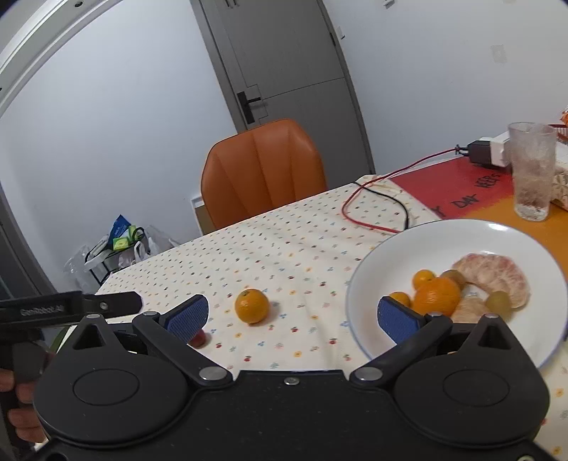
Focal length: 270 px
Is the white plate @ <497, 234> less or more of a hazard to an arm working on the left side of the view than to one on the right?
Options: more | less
less
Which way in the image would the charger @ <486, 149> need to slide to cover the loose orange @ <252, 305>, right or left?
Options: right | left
left
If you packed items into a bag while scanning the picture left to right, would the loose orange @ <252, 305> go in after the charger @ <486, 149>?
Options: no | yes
no
